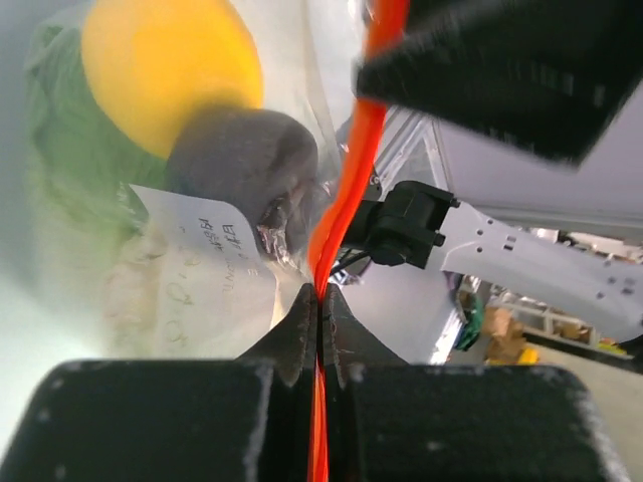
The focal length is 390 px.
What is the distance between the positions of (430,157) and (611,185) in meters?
0.280

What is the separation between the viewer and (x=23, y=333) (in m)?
0.269

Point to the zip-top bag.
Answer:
[291,91]

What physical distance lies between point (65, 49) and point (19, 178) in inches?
3.57

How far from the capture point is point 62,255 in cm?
27.9

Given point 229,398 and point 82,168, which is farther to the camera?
point 82,168

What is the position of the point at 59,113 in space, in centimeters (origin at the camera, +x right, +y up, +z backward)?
(-18.0, 8.8, -26.3)

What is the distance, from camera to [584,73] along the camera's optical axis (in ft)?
0.401

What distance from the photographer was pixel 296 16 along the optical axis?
0.408m

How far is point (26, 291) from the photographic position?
0.876 feet

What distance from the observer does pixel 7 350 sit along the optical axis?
10.41 inches

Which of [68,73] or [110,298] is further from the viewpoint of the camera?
[110,298]

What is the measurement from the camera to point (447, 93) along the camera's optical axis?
0.138 metres

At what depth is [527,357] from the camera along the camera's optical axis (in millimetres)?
3886

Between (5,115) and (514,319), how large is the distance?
4.414 meters

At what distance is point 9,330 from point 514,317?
4394mm

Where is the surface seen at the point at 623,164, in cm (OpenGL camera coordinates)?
(43.9, 11.8, -57.2)

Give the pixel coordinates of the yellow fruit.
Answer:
(165, 70)

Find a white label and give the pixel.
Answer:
(201, 252)

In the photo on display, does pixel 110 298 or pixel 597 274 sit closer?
pixel 110 298
